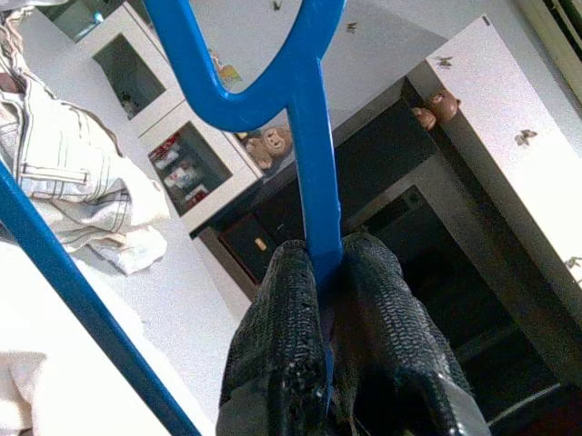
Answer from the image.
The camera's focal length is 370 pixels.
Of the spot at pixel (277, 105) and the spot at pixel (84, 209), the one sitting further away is the spot at pixel (84, 209).
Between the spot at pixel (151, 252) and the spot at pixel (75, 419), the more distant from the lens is the spot at pixel (151, 252).
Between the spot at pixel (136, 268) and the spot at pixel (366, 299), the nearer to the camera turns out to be the spot at pixel (366, 299).
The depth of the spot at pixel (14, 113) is 40 cm.
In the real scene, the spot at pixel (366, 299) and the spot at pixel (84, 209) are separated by 41 cm, point to point.
